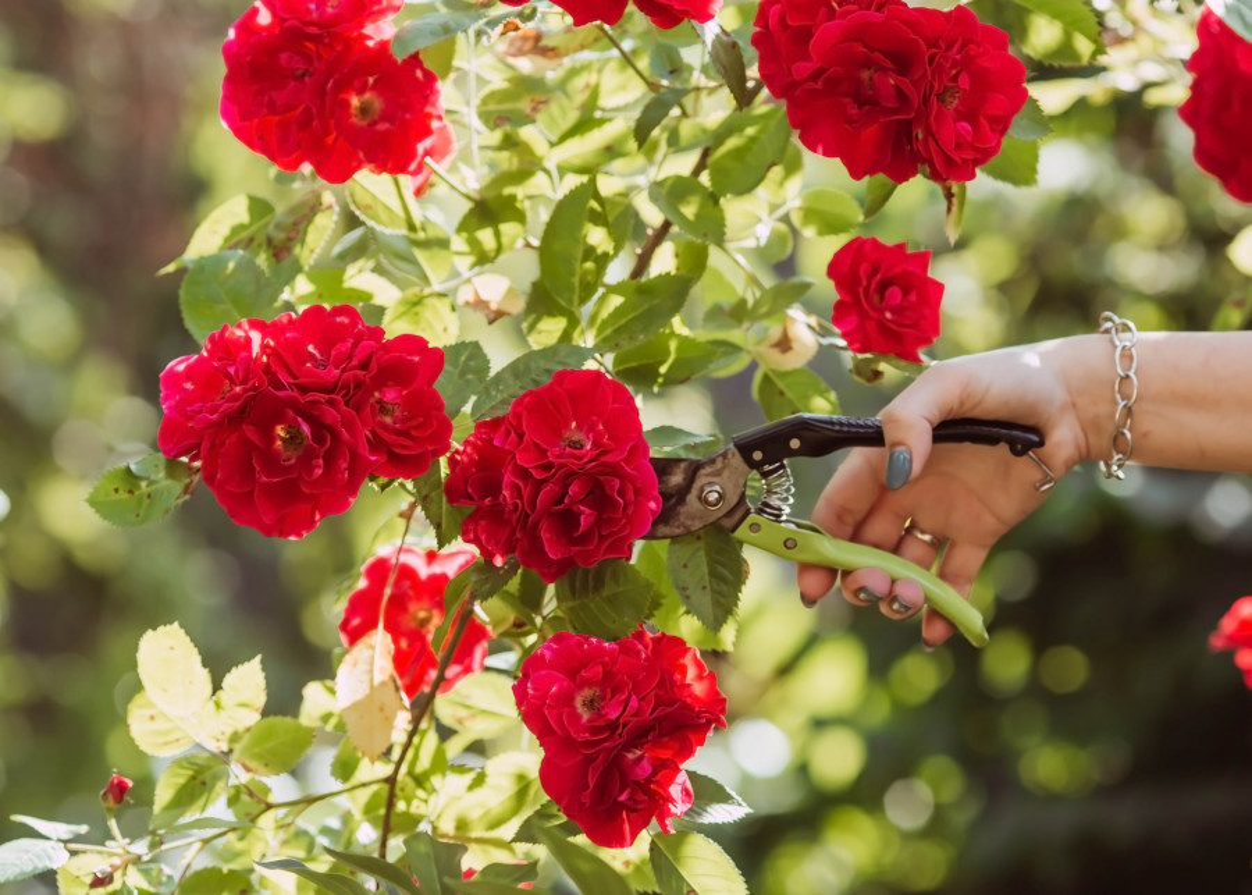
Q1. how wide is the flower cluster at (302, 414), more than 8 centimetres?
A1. yes

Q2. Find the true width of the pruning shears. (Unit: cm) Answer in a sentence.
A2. The true width of the pruning shears is 6.2 centimetres.

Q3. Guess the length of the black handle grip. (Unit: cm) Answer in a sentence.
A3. The estimate for the length of the black handle grip is 12.9 centimetres.

